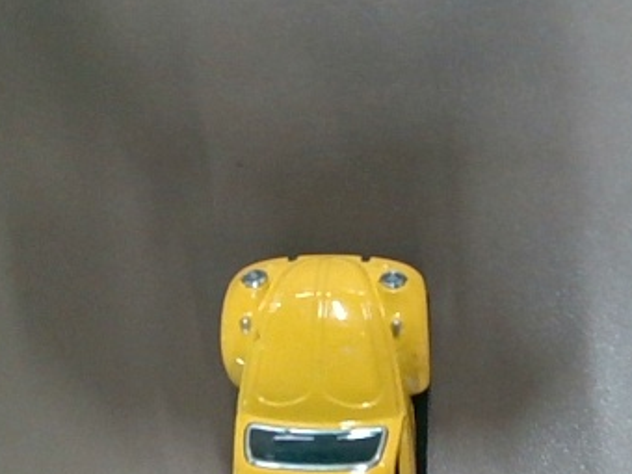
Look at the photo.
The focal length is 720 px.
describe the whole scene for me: A shiny yellow Beetle-style toy car sits on a plain grey-brown surface, seen from above. Its hood and headlights point toward the top of the photo, and its rear is cut off by the bottom edge. The rest of the surface looks empty.
How far does the spot at pixel (471, 413) lie from the point of view of this shot? No need to be exact. Write numbers in words. Seventeen centimetres.
So is the car at (320, 448) further from the camera than 30 centimetres, would you say? No.
How far from the spot at pixel (571, 289) is the car at (320, 448)? No need to be exact. Write numbers in words. Seven centimetres.
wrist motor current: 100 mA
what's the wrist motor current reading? The wrist motor current reads 100 mA.
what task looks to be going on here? Can't tell for sure, but the camera is looking down at a yellow toy car, possibly to pick it up.
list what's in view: A yellow toy car and the plain grey-brown surface it's on.
What is the distance between the camera and the spot at pixel (350, 454)? No need to be exact. Write numbers in words. Fourteen centimetres.
